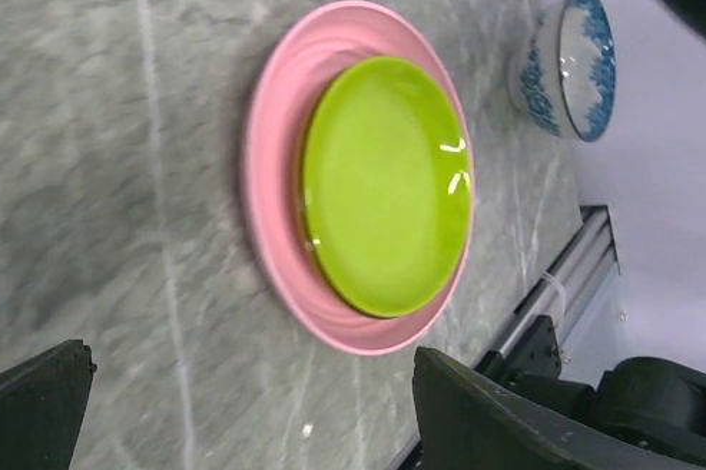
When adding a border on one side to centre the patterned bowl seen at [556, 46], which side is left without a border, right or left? Left.
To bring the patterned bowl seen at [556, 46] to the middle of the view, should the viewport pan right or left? Right.
